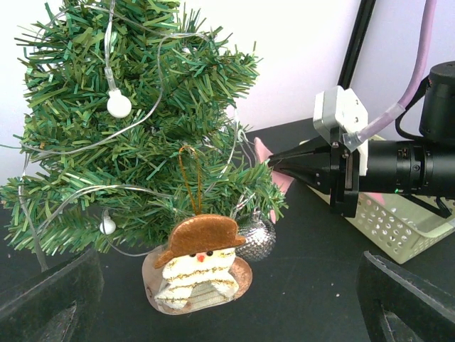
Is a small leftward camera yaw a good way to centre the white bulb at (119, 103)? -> Yes.
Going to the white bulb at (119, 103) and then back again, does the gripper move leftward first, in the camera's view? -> Yes.
